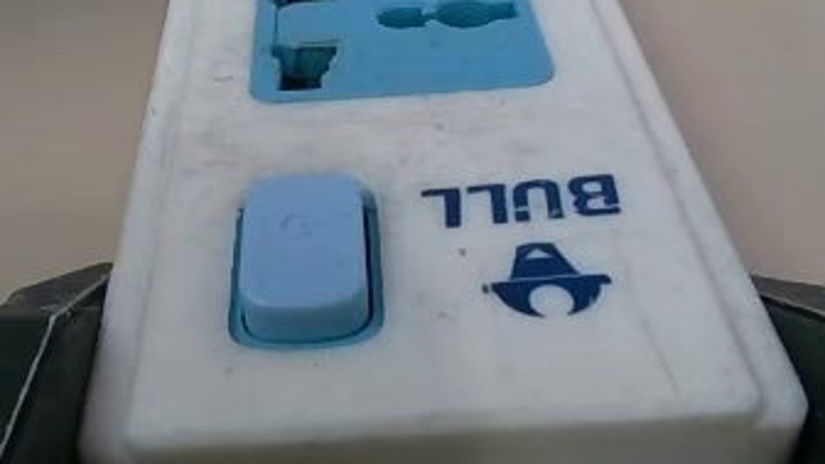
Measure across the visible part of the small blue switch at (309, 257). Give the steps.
Physical size ≈ 1.1 cm
Opposite edges: (236, 257), (369, 257)
Size in the image = 369 - 236 = 133 px
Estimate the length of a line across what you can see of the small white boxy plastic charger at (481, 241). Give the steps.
Physical size ≈ 5.8 cm
Opposite edges: (137, 169), (757, 300)
Size in the image = √((757 - 137)² + (300 - 169)²) = 634 px
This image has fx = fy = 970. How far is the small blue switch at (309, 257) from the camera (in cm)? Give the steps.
Distance = focal length × physical size / size in the image = 970 × 1.1 / 133 = 8.0 cm
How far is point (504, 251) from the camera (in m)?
0.084
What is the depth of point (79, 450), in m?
0.072
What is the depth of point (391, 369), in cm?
7.6
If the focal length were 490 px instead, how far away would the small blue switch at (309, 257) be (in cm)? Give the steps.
Distance = focal length × physical size / size in the image = 490 × 1.1 / 133 = 4.1 cm
